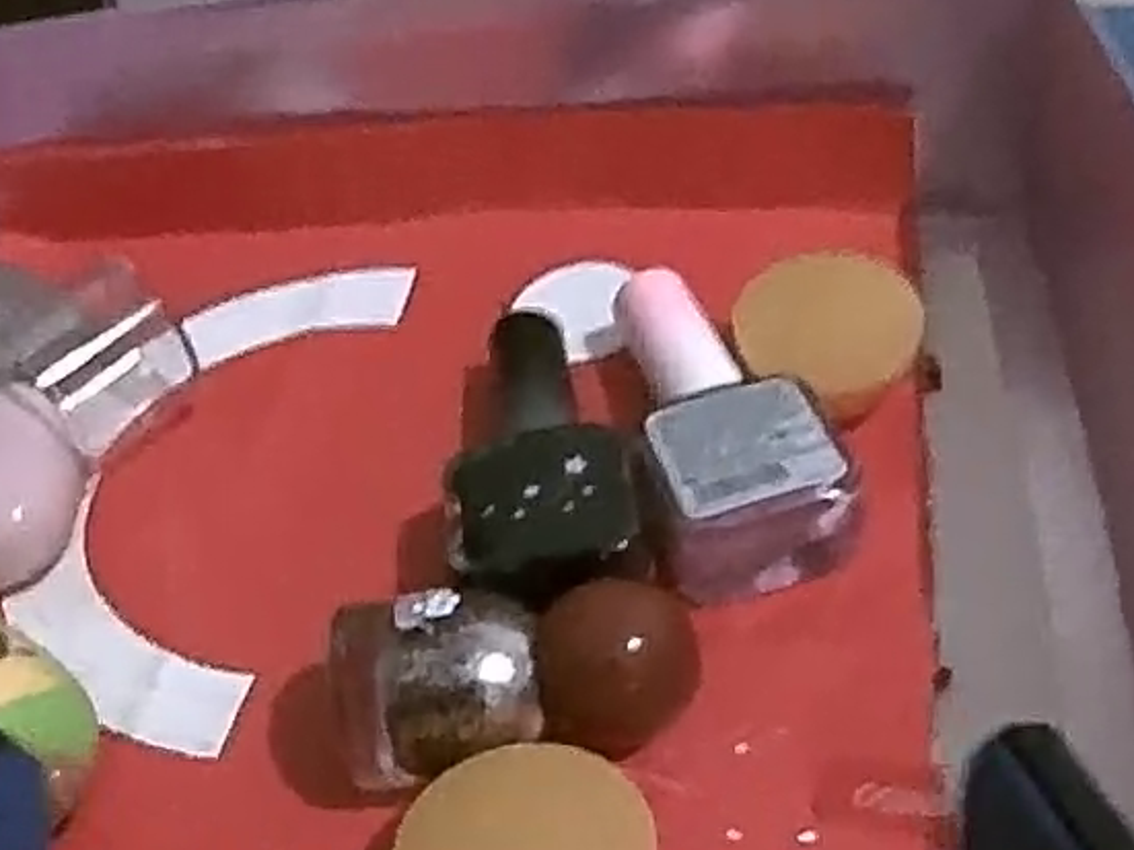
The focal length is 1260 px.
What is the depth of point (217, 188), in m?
0.321
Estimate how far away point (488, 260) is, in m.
0.303
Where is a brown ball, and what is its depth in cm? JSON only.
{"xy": [616, 643], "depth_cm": 18.6}
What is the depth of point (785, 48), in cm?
27.4
